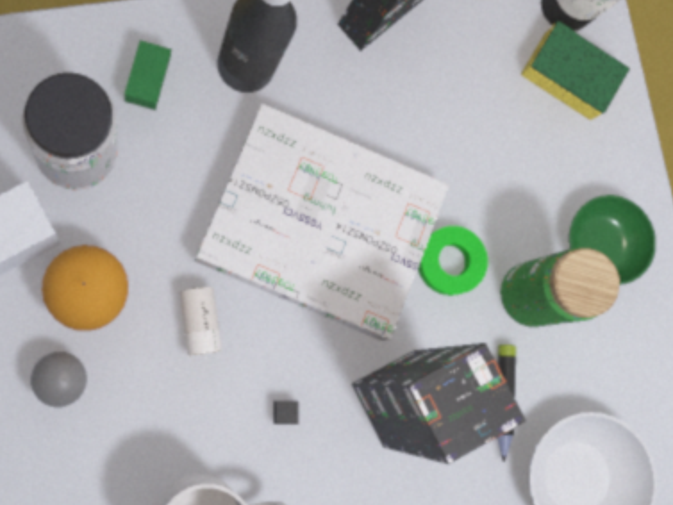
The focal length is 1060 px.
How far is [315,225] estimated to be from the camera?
1018 millimetres

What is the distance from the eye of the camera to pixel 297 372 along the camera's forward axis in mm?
1036

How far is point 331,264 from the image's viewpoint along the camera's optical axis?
1016 mm

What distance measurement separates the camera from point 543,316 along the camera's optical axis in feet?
3.304

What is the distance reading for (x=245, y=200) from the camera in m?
1.007

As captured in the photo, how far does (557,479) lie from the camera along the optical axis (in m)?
1.071

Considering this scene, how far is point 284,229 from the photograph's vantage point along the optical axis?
1011mm

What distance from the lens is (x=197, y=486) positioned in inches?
35.38

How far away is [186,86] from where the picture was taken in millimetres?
1048

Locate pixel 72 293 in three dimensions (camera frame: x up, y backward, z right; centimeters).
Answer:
(-3.7, -93.2, -23.5)

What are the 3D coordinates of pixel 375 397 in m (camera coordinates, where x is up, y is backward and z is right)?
(-0.130, -0.967, 0.035)

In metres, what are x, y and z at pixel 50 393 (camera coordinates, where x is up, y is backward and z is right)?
(-0.126, -0.942, -0.256)
